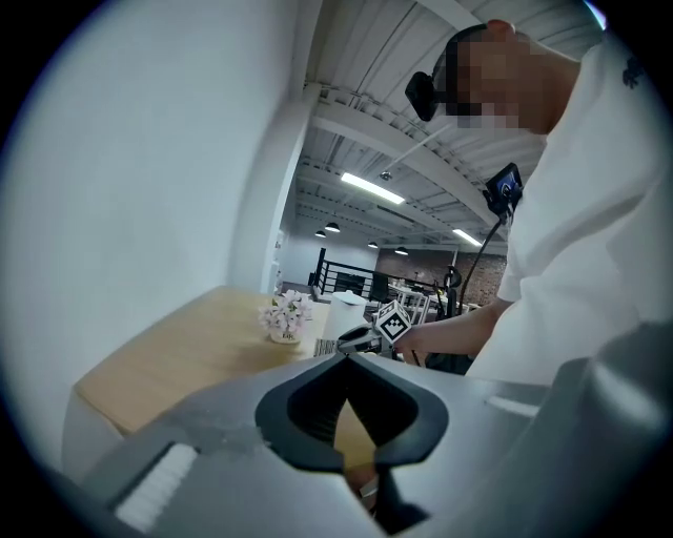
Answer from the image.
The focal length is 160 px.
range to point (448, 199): 275.1 cm
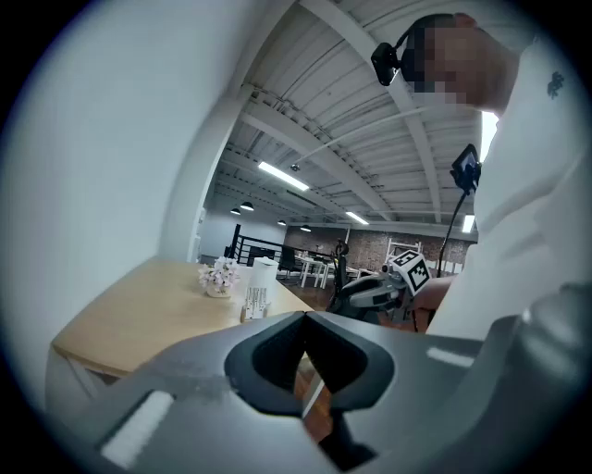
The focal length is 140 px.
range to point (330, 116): 165.8 cm
